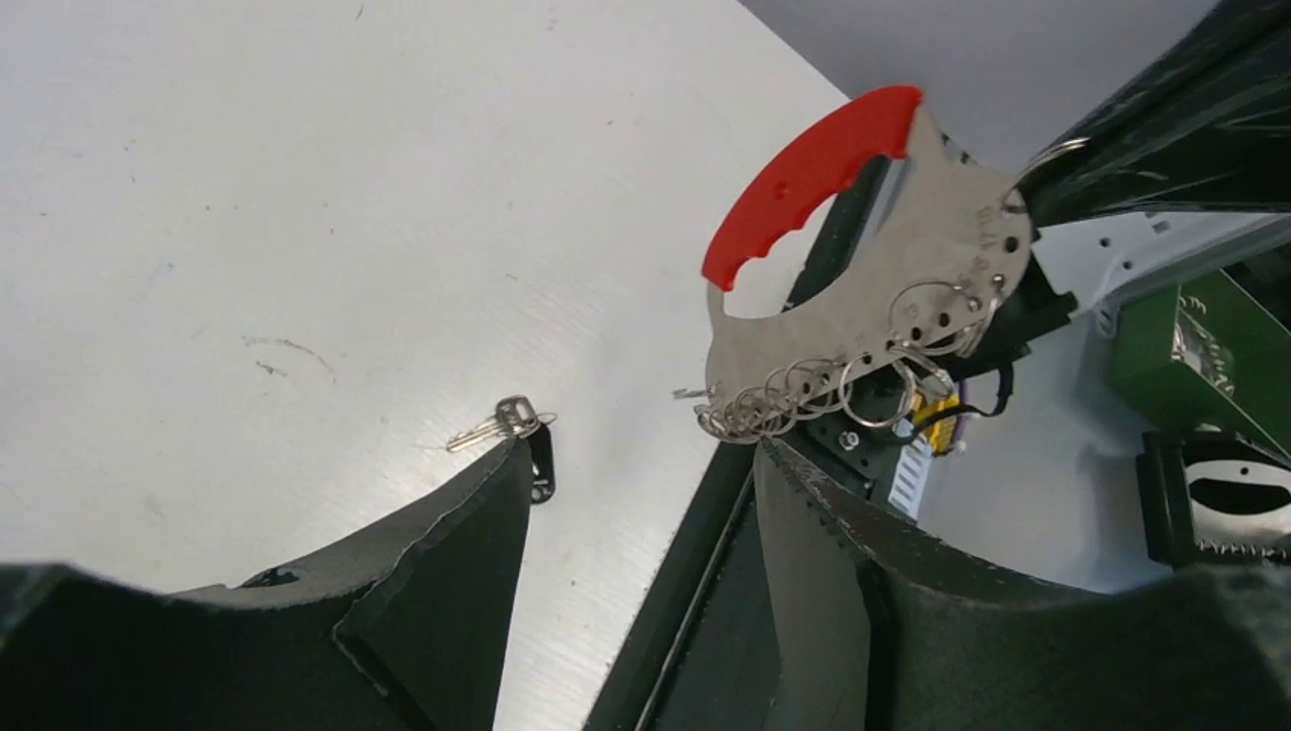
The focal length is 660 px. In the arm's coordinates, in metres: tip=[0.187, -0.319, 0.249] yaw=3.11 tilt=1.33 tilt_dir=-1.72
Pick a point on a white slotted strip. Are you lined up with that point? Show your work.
White slotted strip: pixel (915, 463)
Going straight down, the gripper lands at: (459, 572)
Gap right in the picture ~ 0.330 m
Gap up in the picture ~ 0.100 m
Picture right, in the arm's axes = (cos(yaw), sin(yaw)) = (cos(3.11), sin(3.11)) = (-1.000, 0.032)
Picture up, in the arm's axes = (-sin(yaw), cos(yaw)) = (-0.032, -1.000)
Move = gap right * picture right + gap up * picture up = 0.330 * (-1.000, 0.032) + 0.100 * (-0.032, -1.000) = (-0.333, -0.089) m
New position = tip + move = (0.187, -0.319) + (-0.333, -0.089) = (-0.146, -0.408) m
Length of the move = sqrt((-0.333)**2 + (-0.089)**2) = 0.345 m
Lined up (within 0.02 m)? 0.345 >= 0.02, so no
